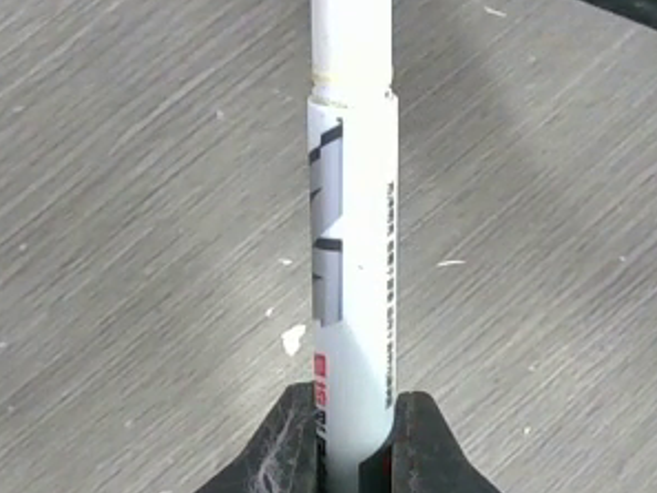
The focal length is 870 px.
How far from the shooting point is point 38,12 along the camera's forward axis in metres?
0.29

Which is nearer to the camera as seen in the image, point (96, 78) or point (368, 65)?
point (368, 65)

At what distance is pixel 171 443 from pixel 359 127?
0.744ft

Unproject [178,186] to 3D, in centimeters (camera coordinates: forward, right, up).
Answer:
(30.1, -5.1, 2.0)

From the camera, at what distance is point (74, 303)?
293 millimetres

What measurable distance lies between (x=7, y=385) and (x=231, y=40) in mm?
139

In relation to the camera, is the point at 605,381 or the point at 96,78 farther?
the point at 605,381

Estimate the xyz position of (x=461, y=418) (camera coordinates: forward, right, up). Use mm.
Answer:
(318, 50, -64)

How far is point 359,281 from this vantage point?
0.328ft

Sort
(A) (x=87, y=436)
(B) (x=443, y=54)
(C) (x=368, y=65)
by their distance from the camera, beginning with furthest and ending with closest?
(B) (x=443, y=54), (A) (x=87, y=436), (C) (x=368, y=65)

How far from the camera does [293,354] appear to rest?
30.7 centimetres

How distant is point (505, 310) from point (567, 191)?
2.05 inches

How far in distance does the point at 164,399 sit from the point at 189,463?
0.079 ft

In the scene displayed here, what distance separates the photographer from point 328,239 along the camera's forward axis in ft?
0.32

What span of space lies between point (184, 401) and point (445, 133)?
0.13 meters

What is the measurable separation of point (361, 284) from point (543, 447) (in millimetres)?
249

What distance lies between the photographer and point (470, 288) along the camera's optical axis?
1.053 ft

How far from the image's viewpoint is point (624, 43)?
337mm

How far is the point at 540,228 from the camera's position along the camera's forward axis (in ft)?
1.07

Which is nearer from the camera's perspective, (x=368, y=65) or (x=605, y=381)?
(x=368, y=65)

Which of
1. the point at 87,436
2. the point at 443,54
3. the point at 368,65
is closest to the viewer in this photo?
the point at 368,65

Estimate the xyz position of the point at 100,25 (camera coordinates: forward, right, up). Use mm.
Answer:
(298, -76, 74)

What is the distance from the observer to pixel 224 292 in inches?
11.92
